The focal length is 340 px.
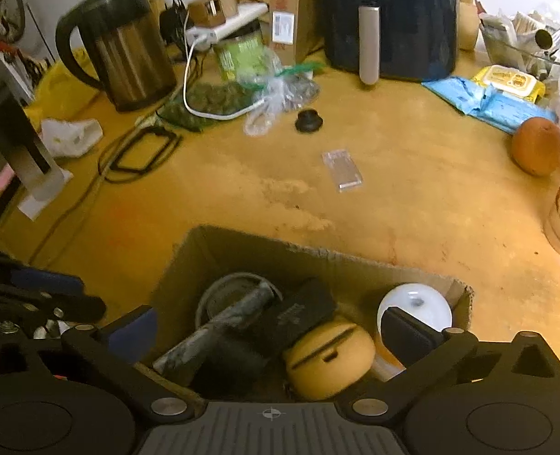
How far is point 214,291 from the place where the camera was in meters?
0.30

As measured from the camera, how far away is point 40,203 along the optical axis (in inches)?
19.65

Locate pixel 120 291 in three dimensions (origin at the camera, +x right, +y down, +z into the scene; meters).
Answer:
(-0.181, 0.073, 0.358)

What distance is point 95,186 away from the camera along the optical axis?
0.50 meters

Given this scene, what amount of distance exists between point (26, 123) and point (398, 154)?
56.6 cm

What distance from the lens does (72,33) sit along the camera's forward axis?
55.0 cm

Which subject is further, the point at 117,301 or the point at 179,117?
the point at 179,117

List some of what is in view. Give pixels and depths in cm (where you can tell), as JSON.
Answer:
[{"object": "white-lidded jar", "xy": [415, 305]}, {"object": "dark flat block", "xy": [298, 314], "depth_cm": 27.0}, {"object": "yellow rounded case", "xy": [328, 360], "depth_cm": 23.6}, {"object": "tabletop", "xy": [435, 202], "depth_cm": 36.9}, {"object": "cardboard box", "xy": [321, 261], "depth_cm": 27.0}, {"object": "black knob", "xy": [308, 121], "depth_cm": 48.1}]

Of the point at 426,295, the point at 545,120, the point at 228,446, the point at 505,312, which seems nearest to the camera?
the point at 228,446

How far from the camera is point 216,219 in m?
0.41

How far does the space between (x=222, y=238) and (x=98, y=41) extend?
0.54 metres

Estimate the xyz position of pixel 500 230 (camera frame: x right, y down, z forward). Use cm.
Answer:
(24.7, 0.3, 32.8)

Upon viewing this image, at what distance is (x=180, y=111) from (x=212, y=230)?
332 mm

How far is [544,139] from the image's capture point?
1.075 ft

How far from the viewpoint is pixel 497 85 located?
18.23 inches

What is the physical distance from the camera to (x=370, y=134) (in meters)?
0.47

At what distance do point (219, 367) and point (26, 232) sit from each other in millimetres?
446

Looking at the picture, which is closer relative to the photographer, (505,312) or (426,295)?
(426,295)
